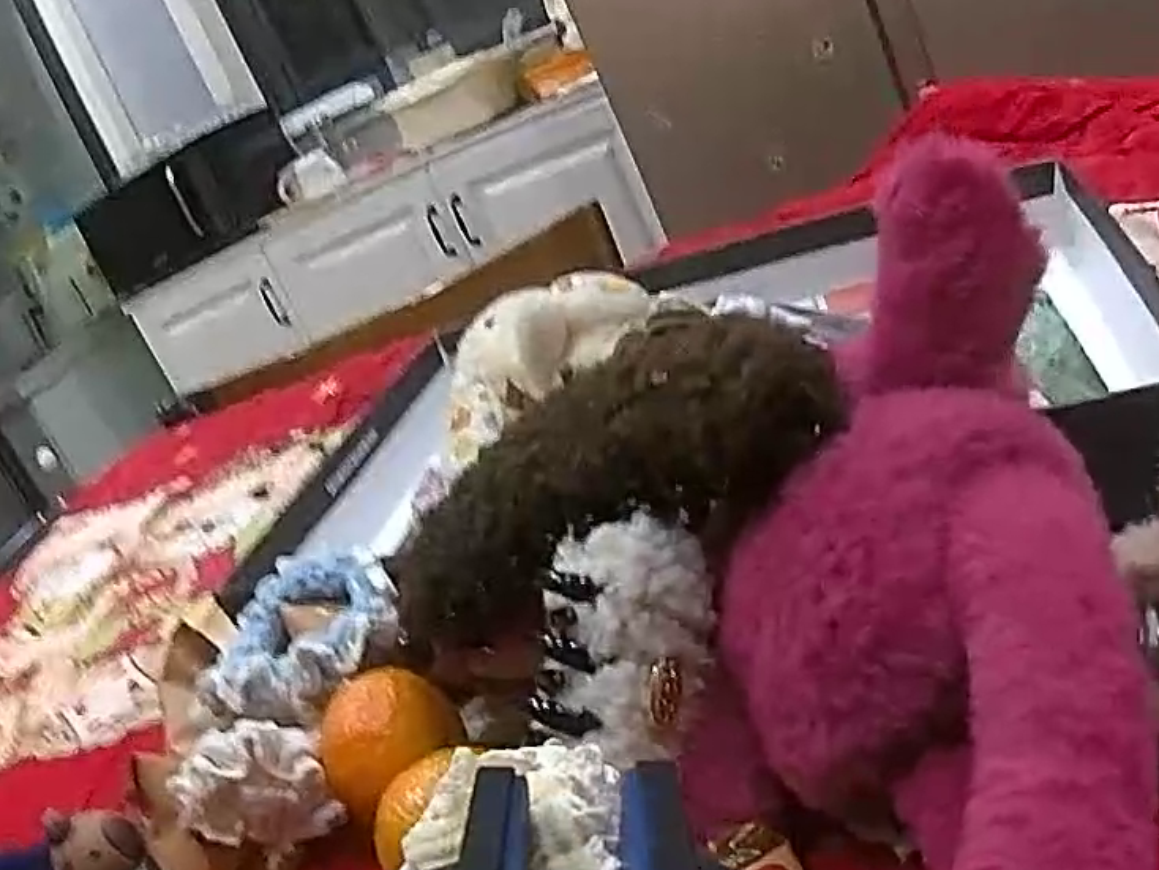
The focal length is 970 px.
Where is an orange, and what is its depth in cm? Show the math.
Location: (384, 719)
Endpoints: (329, 782), (432, 684)
Apparent size = √((432 - 329)² + (782 - 684)²) = 142 px
Physical size ≈ 3.5 cm
Depth = focal length · physical size / apparent size = 970 · 3.5 / 142 = 23.9 cm
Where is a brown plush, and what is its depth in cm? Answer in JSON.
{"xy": [700, 412], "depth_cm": 16.5}
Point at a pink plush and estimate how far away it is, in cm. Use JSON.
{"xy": [929, 618], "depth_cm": 14.2}
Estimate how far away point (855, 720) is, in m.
0.15
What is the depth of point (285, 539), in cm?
36.0
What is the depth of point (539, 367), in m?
0.35
